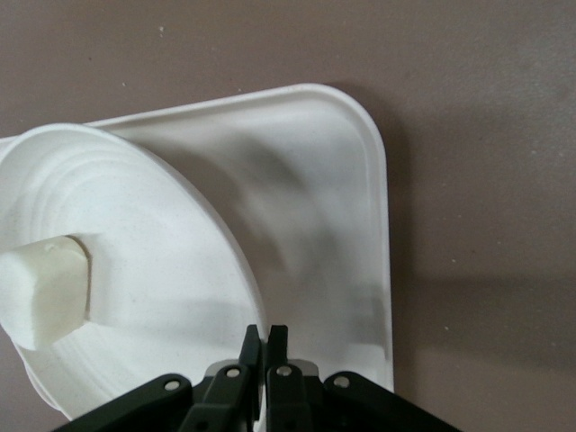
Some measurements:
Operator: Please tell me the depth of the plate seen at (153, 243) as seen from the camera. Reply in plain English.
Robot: 18.6 cm from the camera.
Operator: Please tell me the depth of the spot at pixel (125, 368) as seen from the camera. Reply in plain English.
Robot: 21.5 cm from the camera.
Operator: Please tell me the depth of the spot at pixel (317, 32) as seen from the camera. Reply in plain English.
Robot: 15.2 cm from the camera.
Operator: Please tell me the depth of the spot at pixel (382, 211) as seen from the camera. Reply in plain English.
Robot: 15.5 cm from the camera.
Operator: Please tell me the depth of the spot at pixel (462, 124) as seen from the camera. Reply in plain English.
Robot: 13.6 cm from the camera.
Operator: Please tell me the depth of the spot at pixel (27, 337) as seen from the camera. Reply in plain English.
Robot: 18.7 cm from the camera.
